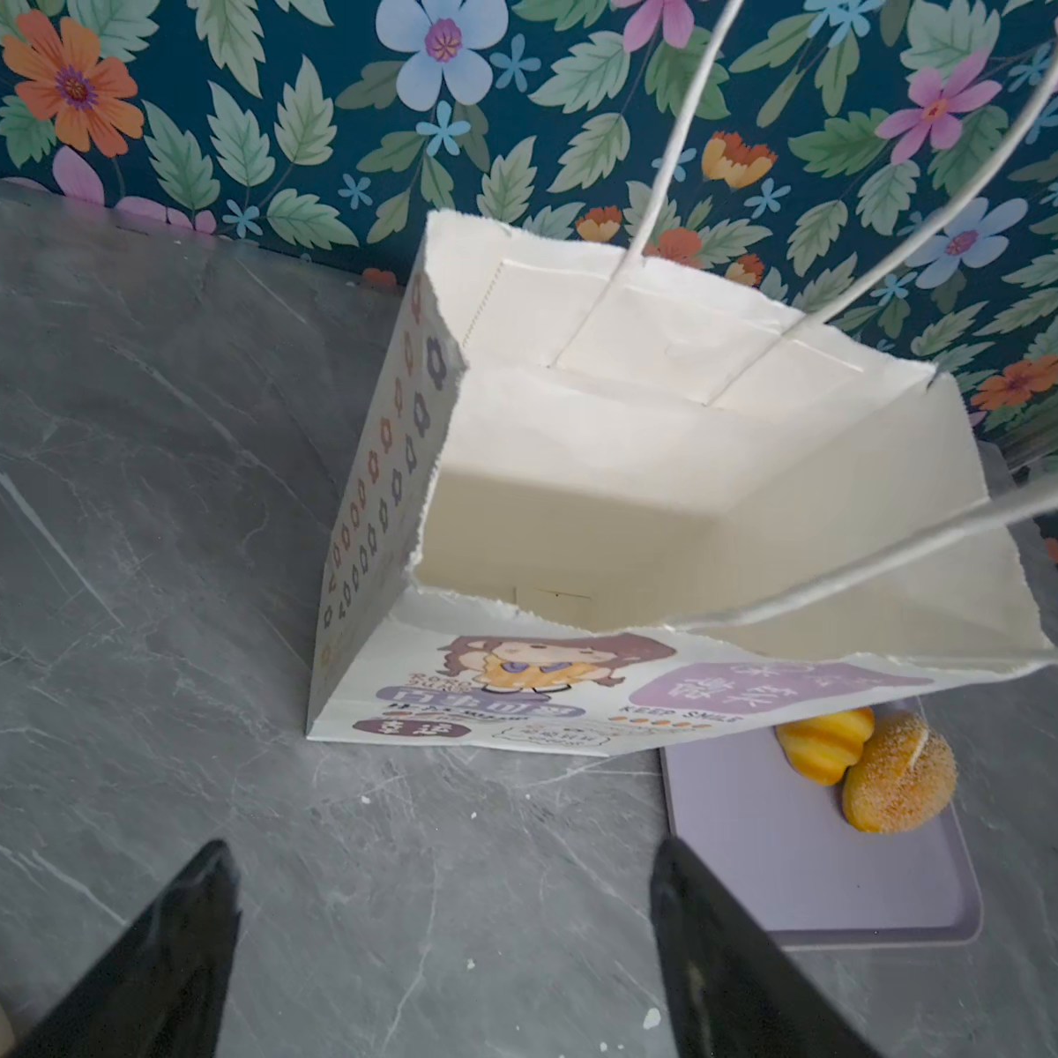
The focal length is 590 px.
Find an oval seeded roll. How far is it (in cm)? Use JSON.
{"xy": [898, 787], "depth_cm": 42.7}
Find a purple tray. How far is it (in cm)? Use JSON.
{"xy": [833, 887], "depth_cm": 42.8}
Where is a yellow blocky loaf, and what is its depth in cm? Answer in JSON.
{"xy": [822, 743], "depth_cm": 43.6}
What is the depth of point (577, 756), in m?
0.411
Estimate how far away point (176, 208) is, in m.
0.501
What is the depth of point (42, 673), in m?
0.332
